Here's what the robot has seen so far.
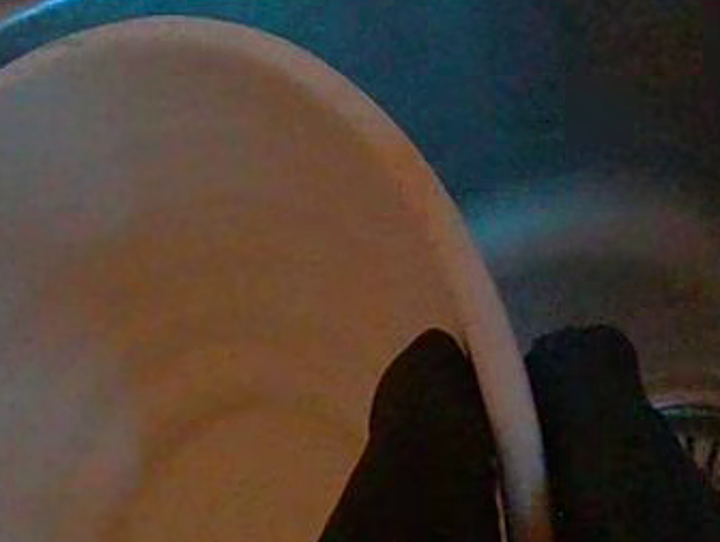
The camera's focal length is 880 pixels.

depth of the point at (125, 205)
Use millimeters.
140
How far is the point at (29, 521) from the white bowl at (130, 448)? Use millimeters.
22
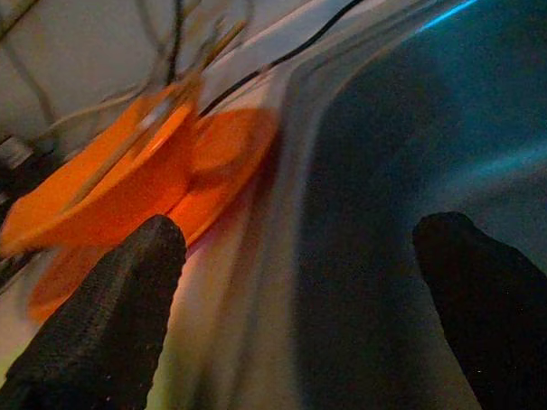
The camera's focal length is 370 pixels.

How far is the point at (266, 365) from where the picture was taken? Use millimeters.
134
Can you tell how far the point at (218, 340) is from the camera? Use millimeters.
153
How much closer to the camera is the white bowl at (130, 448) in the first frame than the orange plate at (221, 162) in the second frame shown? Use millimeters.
114
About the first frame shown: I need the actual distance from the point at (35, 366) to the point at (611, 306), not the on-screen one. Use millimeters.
249
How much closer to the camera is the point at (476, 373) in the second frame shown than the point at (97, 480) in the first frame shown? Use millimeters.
84
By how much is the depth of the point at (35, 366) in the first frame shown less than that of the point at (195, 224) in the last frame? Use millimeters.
65
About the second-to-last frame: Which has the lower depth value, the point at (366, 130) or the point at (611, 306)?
point at (366, 130)
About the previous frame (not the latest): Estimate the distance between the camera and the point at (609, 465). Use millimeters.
66
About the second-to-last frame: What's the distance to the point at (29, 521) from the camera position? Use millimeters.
158
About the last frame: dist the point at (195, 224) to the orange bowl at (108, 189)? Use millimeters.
53
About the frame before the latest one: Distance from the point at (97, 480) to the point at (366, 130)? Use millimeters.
98
